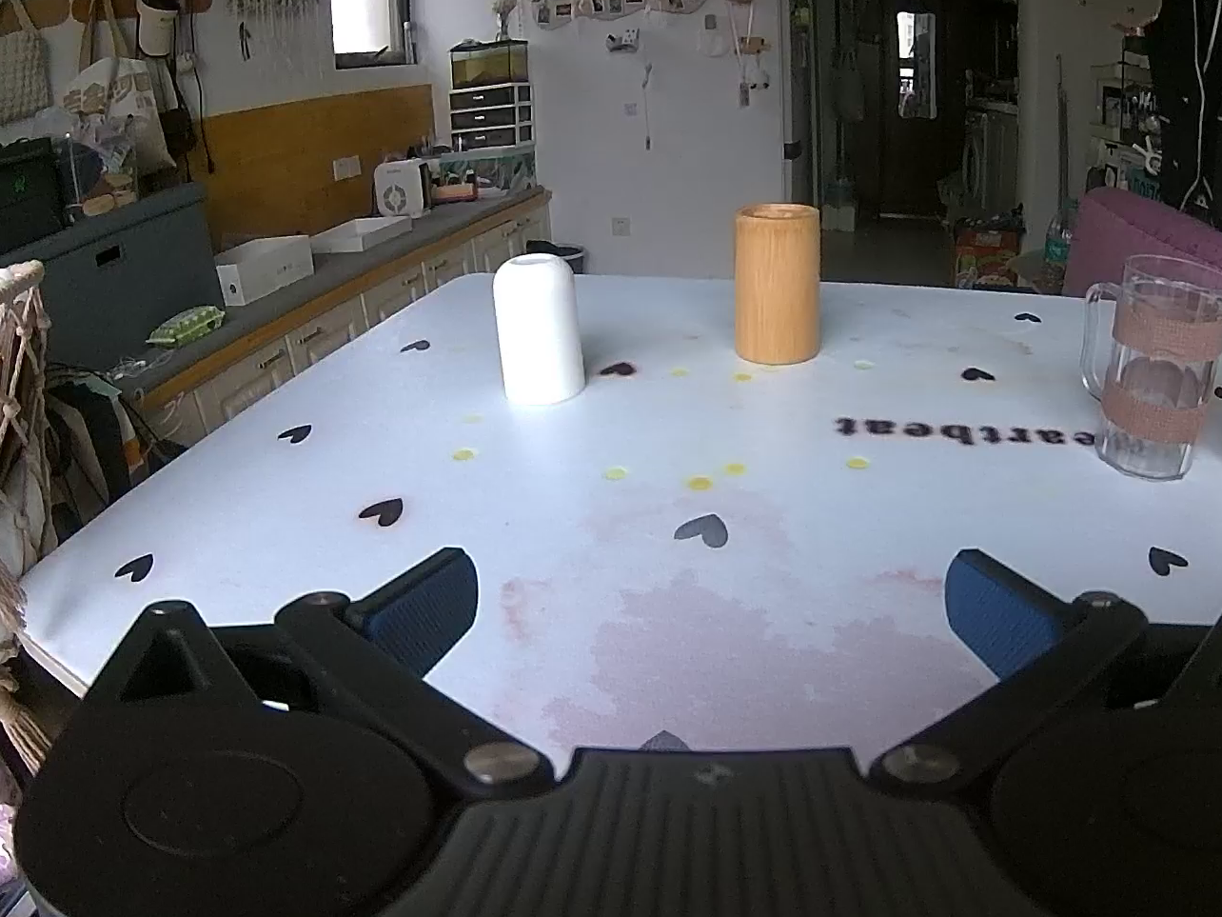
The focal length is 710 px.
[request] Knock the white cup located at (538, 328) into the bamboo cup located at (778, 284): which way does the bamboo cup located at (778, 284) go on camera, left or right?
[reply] right
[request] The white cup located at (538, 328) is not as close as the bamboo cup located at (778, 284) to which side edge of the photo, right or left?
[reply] right
